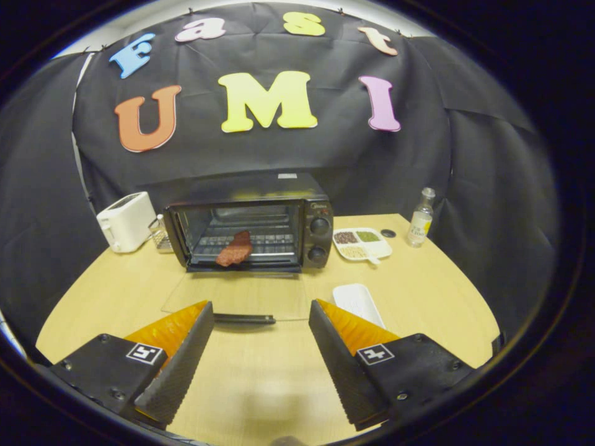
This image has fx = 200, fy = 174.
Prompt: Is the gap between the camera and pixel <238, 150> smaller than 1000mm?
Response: Yep

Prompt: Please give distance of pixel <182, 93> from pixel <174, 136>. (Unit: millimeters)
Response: The segment joining pixel <182, 93> and pixel <174, 136> has a length of 217mm.

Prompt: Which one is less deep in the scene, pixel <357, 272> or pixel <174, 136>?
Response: Pixel <357, 272> and pixel <174, 136> differ in depth, and the closer of them is pixel <357, 272>.

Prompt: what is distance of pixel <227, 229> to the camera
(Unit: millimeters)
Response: The camera sees pixel <227, 229> at a depth of 538mm.

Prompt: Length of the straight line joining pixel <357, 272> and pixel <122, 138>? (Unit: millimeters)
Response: A string stretched from pixel <357, 272> to pixel <122, 138> would measure 1010mm.

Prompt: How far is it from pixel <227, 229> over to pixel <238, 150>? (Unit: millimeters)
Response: A string stretched from pixel <227, 229> to pixel <238, 150> would measure 353mm.

